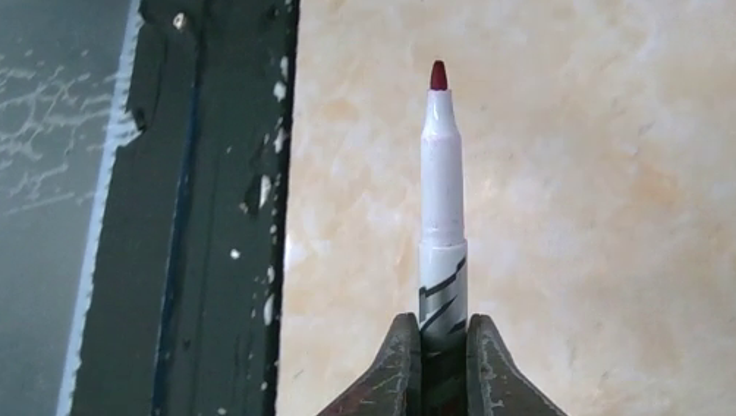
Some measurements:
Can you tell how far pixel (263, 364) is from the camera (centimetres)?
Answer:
30.1 cm.
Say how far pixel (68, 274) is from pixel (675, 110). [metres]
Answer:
0.332 m.
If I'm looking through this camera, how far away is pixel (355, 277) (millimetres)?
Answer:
297 mm.
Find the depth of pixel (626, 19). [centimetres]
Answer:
27.8 cm.
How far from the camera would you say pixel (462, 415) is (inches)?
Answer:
4.8 in.
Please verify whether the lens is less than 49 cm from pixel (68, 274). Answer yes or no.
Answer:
Yes.
